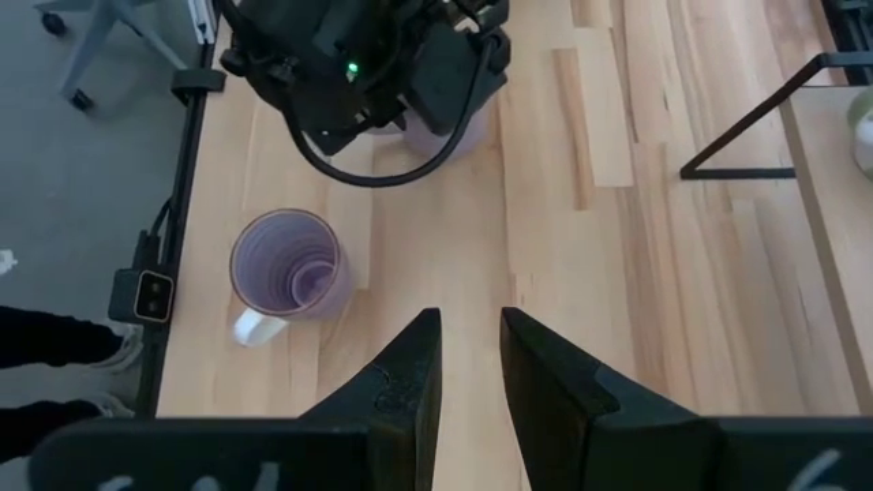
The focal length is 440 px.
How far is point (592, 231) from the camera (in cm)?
44.6
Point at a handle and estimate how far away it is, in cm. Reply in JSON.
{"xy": [255, 328], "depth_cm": 34.5}
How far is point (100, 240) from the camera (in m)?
1.333
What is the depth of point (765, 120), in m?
0.480
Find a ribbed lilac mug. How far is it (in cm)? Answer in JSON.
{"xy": [292, 281], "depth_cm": 42.4}
